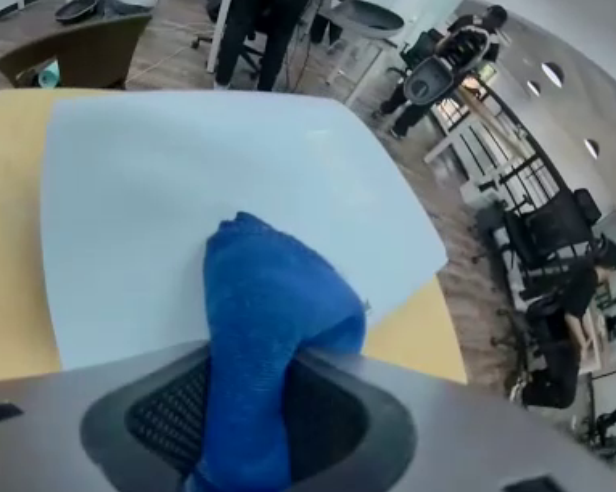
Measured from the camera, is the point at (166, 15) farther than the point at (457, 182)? no
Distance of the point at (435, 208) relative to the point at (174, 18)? ~3.29 metres
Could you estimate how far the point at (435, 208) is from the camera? ~2.11 metres
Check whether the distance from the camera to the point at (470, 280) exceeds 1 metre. yes
